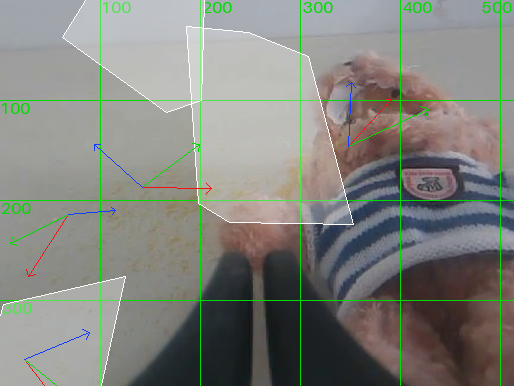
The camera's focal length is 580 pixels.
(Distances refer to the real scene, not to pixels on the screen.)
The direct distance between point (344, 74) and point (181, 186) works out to 0.156 meters.
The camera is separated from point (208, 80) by 0.584 meters.
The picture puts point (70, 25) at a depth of 0.655 meters.
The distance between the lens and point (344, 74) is 0.363 meters.
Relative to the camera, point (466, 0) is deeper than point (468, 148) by 0.321 meters.
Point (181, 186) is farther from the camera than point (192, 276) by 0.076 meters.
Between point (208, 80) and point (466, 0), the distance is 0.293 meters.
